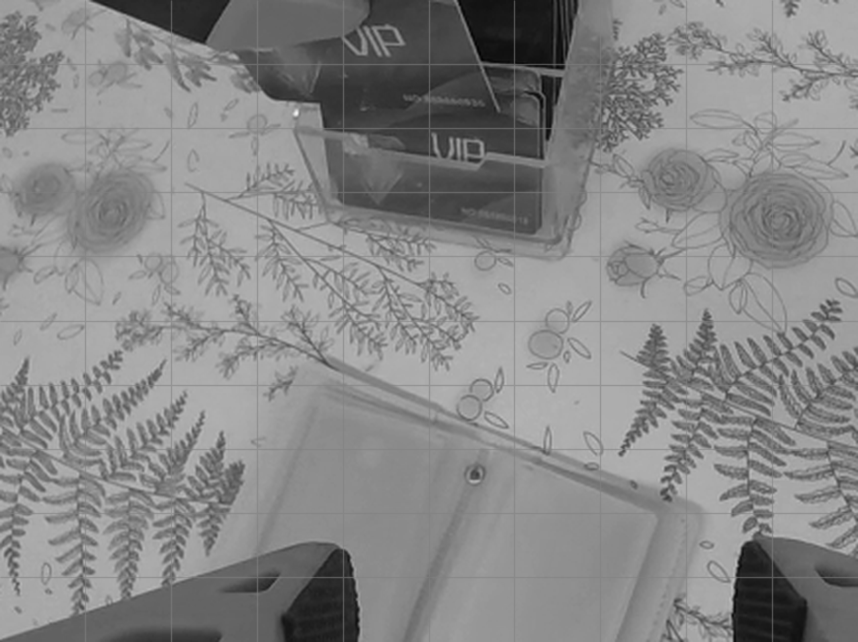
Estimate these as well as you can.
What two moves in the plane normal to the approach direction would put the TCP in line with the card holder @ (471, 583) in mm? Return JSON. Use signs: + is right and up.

{"right_mm": -25, "up_mm": -132}

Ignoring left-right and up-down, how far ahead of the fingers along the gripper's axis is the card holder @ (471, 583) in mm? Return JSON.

{"result_mm": 125}

